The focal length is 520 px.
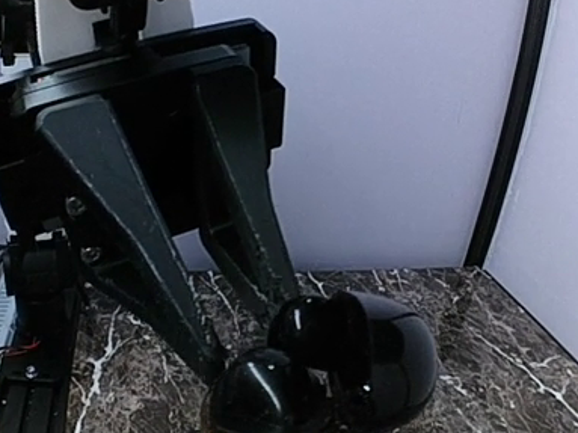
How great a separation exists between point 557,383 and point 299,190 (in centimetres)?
50.7

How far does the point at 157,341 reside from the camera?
0.626m

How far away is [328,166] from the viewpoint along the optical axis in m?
0.849

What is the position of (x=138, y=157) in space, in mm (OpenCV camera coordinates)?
(-47, -18, 155)

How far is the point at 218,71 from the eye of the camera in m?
0.143

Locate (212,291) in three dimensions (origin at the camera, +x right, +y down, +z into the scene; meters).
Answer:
(-0.113, 0.112, 0.753)

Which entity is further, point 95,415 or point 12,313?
point 12,313

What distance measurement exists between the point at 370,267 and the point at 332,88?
354 mm

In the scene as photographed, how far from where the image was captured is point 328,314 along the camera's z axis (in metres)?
0.098

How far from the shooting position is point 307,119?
0.804m

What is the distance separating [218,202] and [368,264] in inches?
32.44

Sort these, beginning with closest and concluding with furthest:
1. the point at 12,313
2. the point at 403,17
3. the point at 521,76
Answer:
the point at 12,313 → the point at 403,17 → the point at 521,76

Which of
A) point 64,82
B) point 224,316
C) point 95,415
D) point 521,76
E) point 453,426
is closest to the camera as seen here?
point 64,82

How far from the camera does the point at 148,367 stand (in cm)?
58.1

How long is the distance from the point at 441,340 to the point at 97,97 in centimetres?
68.3

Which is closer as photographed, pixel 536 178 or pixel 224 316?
pixel 224 316

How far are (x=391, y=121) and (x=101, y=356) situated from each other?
57.9 centimetres

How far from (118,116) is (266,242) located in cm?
5.8

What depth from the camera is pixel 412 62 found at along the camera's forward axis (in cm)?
80.9

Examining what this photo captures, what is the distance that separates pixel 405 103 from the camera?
2.747 ft

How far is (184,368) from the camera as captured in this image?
0.591 meters

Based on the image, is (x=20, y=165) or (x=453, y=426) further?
(x=453, y=426)

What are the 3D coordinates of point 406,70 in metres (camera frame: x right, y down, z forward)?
(0.195, -0.238, 0.812)
